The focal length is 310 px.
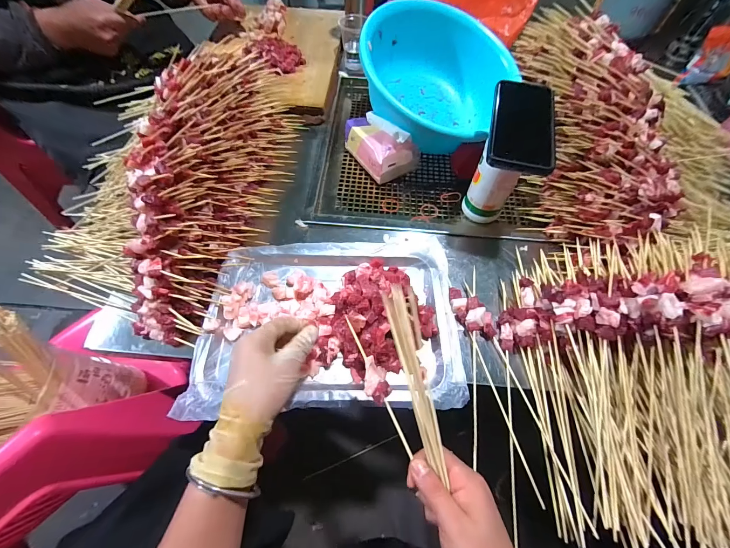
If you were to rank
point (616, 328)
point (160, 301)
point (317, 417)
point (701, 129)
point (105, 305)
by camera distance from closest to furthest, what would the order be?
point (616, 328) → point (160, 301) → point (105, 305) → point (701, 129) → point (317, 417)

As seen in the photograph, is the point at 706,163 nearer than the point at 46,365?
No

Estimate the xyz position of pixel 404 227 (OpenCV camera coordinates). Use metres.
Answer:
(0.062, -0.073, 0.489)

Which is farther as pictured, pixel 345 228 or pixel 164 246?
pixel 345 228

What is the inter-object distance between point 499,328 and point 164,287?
42.6cm

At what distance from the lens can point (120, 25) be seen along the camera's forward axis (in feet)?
2.46

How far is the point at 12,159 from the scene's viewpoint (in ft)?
2.77

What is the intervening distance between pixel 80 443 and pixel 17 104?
0.74m

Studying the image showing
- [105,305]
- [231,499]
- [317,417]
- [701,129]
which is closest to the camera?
[231,499]

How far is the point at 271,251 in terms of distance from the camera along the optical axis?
44.7 cm

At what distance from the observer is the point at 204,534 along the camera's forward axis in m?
0.23

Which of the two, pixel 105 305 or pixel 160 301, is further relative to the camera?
pixel 105 305

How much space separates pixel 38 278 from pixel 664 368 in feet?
2.57

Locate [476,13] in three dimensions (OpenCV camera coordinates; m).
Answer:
(0.231, -0.539, 0.643)

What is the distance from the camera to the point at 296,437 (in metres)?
0.82

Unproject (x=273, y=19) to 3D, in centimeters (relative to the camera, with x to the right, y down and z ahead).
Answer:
(-20.9, -58.2, 71.0)

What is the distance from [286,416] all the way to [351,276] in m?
0.58

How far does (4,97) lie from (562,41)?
1.08 meters

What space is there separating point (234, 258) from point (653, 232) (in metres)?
0.55

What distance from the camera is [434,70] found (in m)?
0.63

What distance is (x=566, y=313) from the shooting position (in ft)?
1.15

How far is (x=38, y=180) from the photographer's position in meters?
0.91

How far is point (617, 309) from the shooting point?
1.059 ft
